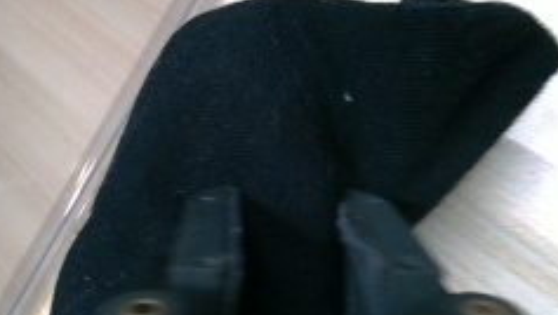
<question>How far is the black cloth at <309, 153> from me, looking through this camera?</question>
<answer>9.9 centimeters</answer>
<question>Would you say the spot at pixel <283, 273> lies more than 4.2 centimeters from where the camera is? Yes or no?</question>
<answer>Yes</answer>
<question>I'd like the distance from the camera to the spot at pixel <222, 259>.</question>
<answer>7.5 centimeters</answer>
